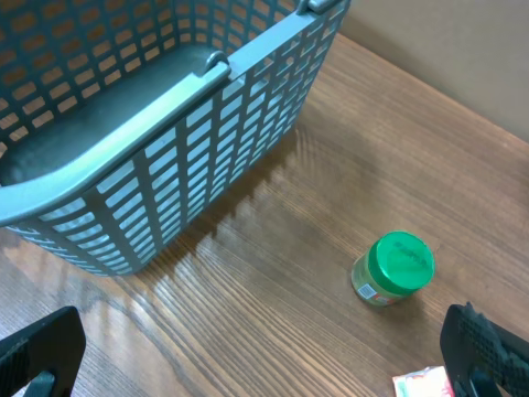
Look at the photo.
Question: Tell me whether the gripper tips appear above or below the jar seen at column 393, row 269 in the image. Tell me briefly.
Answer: In the image, the gripper tips are below the jar seen at column 393, row 269.

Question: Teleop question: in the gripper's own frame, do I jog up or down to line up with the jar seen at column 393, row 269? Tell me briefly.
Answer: It's down in the gripper's frame.

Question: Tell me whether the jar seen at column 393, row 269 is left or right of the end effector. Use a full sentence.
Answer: The lateral correction needed for the jar seen at column 393, row 269 is to the right.

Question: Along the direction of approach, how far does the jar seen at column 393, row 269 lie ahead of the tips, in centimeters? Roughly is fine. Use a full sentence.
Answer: The along-axis distance from the fingertips to the jar seen at column 393, row 269 works out to 23 cm.

